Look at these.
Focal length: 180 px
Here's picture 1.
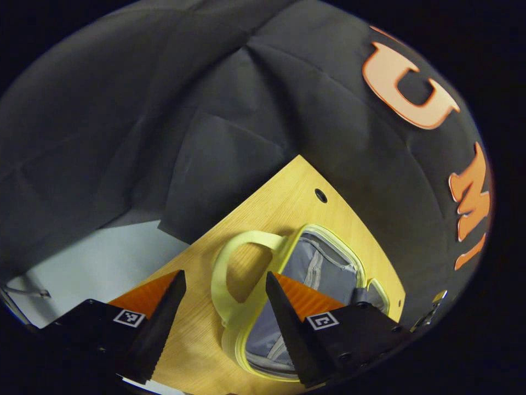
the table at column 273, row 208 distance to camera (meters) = 0.389
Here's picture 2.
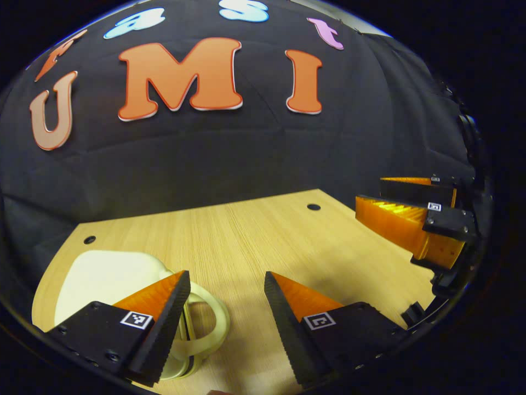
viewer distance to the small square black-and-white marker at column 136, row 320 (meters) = 0.050
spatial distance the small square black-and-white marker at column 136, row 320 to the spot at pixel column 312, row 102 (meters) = 0.753
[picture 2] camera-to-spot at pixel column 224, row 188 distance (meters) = 0.636
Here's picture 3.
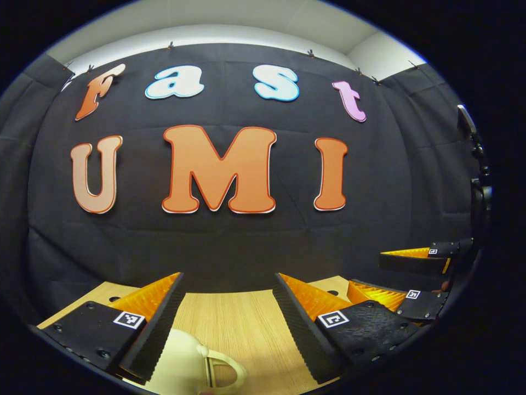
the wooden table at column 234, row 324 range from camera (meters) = 0.425
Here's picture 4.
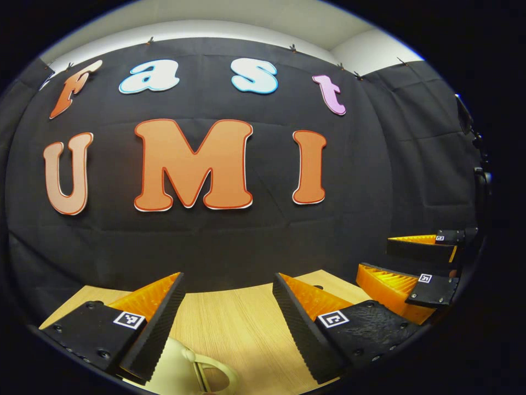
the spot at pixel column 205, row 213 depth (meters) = 0.550
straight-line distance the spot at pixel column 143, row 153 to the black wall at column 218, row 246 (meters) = 0.439
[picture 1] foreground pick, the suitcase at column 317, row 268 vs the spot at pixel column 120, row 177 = suitcase at column 317, row 268
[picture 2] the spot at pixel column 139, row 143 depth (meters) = 0.425
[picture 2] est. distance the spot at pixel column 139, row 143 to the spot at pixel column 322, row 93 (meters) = 0.699
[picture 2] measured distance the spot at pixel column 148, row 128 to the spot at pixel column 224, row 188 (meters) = 0.360
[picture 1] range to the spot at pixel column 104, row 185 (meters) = 0.437
